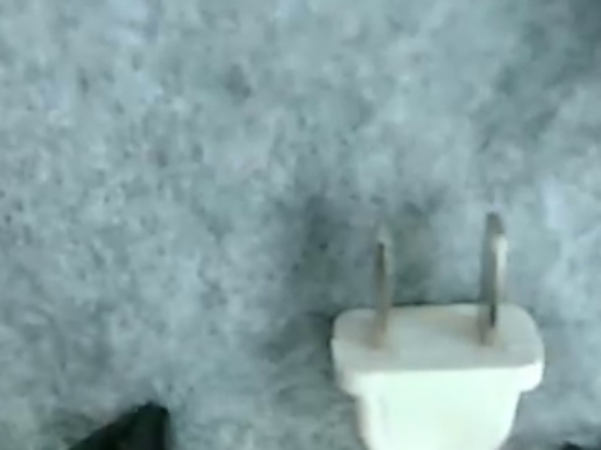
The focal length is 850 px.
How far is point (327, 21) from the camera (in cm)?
10.2
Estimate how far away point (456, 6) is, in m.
0.10
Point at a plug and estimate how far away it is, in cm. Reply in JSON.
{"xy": [437, 376], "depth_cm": 10.6}
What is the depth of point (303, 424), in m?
0.12
